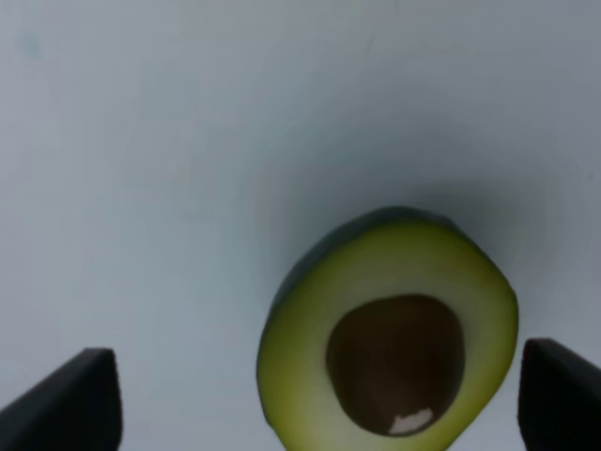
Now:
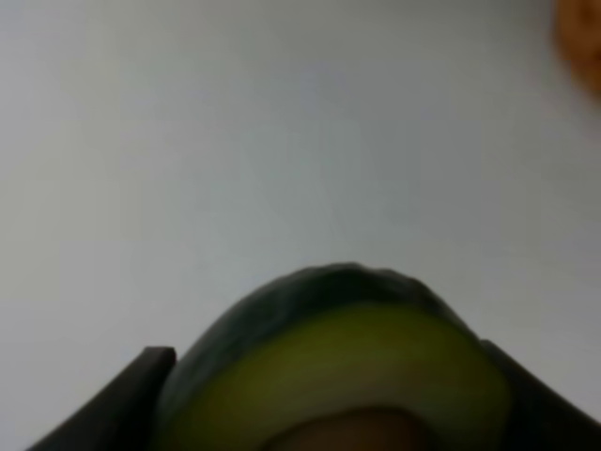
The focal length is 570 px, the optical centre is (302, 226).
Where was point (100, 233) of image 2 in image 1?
out of view
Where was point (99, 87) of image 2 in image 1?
out of view
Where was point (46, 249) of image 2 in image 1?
out of view
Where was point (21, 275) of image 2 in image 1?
out of view
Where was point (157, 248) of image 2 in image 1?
out of view
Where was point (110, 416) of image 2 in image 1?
on the gripper
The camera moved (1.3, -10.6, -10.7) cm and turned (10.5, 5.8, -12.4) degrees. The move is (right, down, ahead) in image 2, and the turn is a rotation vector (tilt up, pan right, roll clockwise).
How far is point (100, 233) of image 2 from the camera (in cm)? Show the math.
Same point in image 1: out of view, so can't triangulate
Depth by eye ≈ 27.3 cm
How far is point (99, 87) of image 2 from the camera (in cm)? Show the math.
Same point in image 1: out of view, so can't triangulate
Depth by eye ≈ 26.4 cm
